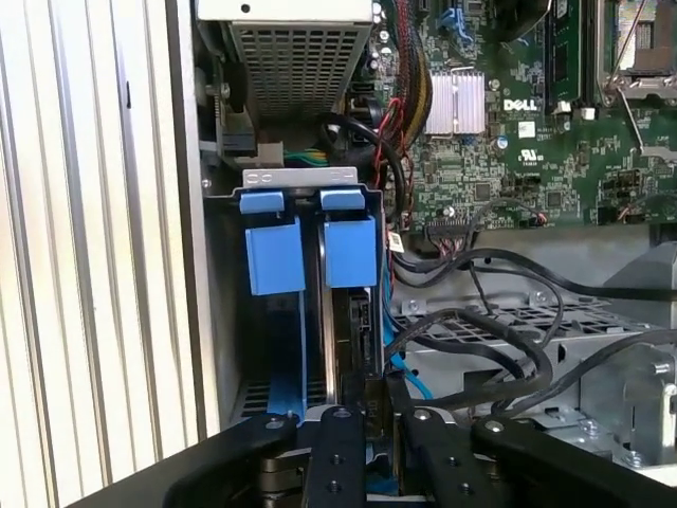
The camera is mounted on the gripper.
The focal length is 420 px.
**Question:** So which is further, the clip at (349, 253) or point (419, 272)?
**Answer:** It's point (419, 272).

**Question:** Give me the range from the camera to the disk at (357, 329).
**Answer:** 17.4 cm.

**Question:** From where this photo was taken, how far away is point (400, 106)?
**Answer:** About 23.8 cm.

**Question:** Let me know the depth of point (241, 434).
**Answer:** About 9.8 cm.

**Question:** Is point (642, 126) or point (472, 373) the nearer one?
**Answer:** Point (472, 373) is the nearer one.

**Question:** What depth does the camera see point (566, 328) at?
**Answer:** 26.6 cm from the camera.

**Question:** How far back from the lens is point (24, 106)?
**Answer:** About 28.2 cm from the camera.

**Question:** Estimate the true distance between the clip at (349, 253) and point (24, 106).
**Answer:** I get 26.6 cm.

